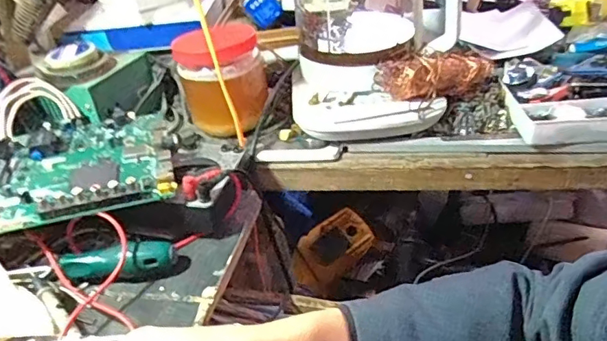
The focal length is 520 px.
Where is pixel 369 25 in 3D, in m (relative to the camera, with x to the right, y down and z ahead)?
(0.087, -0.189, 0.684)

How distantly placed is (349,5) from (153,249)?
0.433m

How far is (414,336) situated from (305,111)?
0.969 feet

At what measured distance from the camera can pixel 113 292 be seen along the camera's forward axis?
457 millimetres

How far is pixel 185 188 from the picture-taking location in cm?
47.0

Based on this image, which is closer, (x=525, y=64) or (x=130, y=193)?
(x=130, y=193)

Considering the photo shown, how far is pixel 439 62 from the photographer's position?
0.558m

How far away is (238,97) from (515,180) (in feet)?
1.048

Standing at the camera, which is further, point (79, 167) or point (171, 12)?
point (171, 12)

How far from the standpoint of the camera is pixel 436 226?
2.956 feet

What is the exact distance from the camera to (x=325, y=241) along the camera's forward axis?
894 mm

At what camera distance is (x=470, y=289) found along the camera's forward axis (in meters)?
0.390

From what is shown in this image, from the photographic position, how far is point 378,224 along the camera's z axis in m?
0.921

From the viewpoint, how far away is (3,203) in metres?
0.467

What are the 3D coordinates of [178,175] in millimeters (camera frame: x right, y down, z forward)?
(-118, 6, 510)

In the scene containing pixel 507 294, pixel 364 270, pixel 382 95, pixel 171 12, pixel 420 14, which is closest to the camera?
pixel 507 294

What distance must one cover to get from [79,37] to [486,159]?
56.9cm

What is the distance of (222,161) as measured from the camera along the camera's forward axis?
53.1 cm

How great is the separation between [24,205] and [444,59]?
0.428 meters

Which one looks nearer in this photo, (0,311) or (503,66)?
(0,311)

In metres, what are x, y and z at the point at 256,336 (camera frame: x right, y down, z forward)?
(-0.029, 0.104, 0.327)

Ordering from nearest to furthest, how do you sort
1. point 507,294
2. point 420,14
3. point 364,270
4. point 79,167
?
1. point 507,294
2. point 79,167
3. point 420,14
4. point 364,270
